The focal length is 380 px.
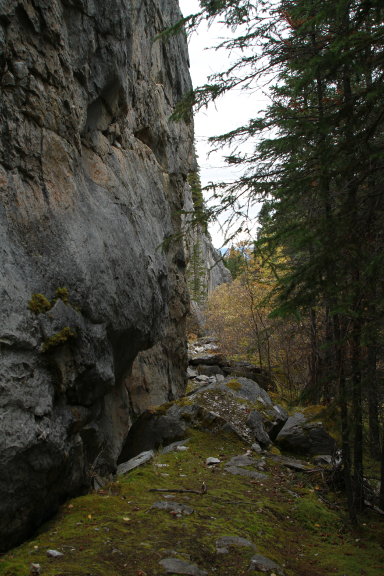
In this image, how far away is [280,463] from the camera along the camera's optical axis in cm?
750

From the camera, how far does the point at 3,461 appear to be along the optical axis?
143 inches

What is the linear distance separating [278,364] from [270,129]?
13719 millimetres

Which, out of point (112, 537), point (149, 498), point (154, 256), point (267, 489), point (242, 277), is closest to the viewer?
point (112, 537)

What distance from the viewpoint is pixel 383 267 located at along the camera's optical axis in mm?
3975

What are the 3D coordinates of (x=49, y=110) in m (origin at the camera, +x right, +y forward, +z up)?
(-1.99, 5.27, 2.48)

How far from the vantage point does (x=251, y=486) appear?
6281mm

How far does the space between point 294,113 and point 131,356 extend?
16.9 ft

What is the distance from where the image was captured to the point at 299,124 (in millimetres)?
4836

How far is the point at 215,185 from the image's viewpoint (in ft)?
19.8

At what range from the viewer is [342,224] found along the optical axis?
4578 millimetres

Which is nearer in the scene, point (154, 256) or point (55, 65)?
point (55, 65)

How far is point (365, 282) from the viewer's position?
4066 mm

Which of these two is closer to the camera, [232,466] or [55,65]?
[55,65]

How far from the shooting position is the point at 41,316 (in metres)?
4.52

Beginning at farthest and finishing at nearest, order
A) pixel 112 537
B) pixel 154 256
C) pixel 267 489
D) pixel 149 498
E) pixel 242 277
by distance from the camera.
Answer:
pixel 242 277 → pixel 154 256 → pixel 267 489 → pixel 149 498 → pixel 112 537

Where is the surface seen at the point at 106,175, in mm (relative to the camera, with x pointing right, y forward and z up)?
(-1577, 6945, 2069)

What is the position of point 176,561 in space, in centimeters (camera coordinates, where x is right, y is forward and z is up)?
(-15, 364, -264)

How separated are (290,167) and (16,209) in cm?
347

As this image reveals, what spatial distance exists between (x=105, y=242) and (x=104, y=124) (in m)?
2.76

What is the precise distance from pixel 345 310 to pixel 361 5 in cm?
333

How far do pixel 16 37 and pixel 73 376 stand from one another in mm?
4376

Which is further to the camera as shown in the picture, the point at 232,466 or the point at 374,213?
the point at 232,466
